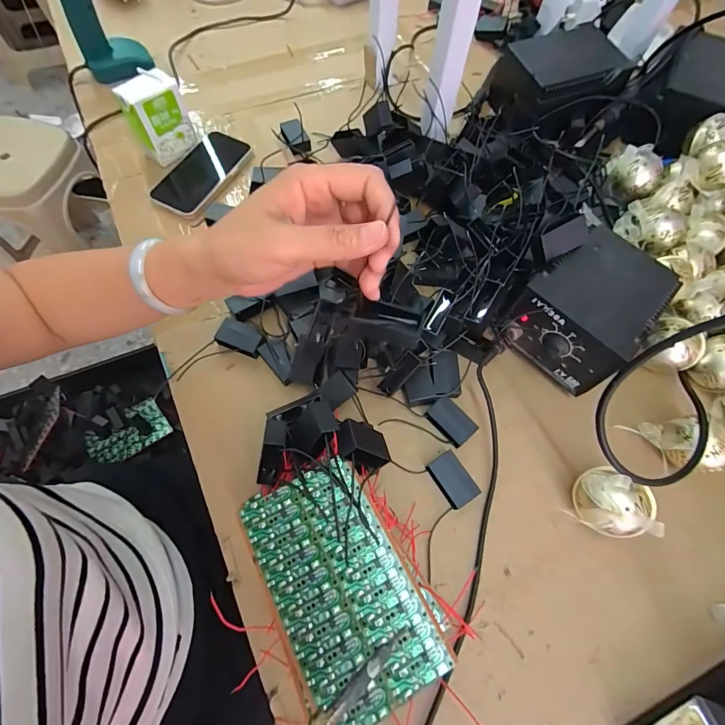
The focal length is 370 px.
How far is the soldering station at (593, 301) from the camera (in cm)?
39.7
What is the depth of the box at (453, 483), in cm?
36.3
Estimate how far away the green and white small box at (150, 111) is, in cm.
48.0
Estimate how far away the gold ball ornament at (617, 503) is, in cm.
33.1
